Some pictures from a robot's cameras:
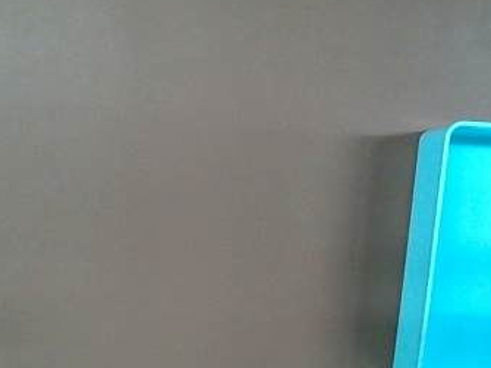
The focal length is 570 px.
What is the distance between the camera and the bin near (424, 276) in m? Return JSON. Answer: {"estimate_m": 0.497}
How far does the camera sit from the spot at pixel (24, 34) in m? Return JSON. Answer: {"estimate_m": 0.554}
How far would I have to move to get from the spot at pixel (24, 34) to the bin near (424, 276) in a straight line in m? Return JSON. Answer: {"estimate_m": 0.437}
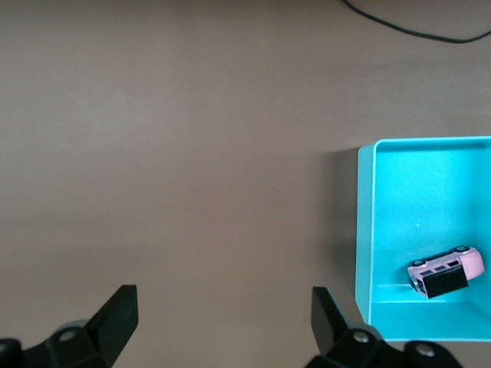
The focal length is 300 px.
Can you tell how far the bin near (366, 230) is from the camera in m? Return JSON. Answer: {"estimate_m": 0.455}
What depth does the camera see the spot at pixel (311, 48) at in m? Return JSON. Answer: {"estimate_m": 0.504}
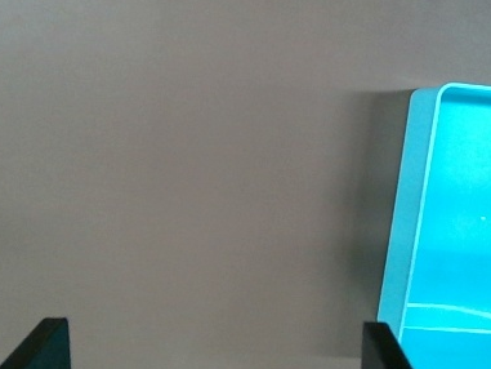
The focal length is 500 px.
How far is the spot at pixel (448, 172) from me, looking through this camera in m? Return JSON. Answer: {"estimate_m": 0.591}
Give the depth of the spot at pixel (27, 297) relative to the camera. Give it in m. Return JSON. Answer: {"estimate_m": 0.614}
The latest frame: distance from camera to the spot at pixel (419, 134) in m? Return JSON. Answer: {"estimate_m": 0.511}
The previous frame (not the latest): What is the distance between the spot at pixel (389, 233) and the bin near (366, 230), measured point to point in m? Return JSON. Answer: {"estimate_m": 0.121}
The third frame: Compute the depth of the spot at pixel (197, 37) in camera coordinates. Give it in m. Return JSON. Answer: {"estimate_m": 0.544}
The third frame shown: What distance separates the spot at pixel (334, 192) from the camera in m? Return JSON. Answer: {"estimate_m": 0.593}
